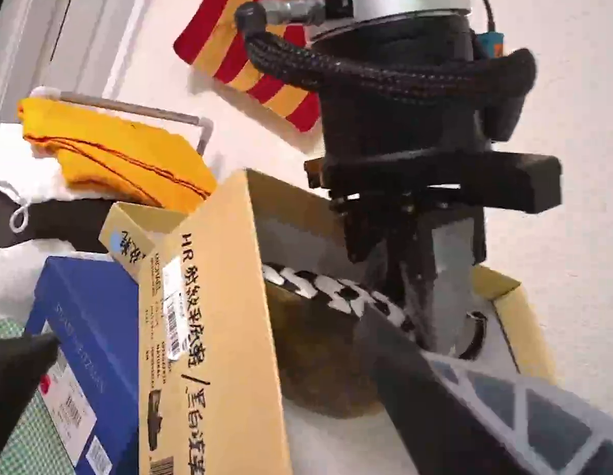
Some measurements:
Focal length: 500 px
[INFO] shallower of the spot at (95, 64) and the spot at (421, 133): the spot at (421, 133)
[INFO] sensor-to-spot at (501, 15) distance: 20.4 in
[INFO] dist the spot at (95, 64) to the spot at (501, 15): 62.6 in
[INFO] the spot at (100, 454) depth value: 11.5 in
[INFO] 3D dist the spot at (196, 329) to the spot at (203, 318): 0.3 in
